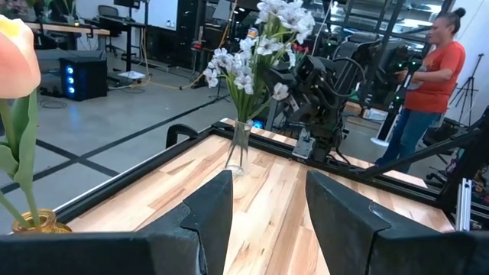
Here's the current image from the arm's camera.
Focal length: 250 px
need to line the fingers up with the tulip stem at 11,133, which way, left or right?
Left.
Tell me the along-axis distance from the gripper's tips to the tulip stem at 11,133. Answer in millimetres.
About 58 mm.
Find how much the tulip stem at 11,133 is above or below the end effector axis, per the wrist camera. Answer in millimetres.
Up 4 mm.
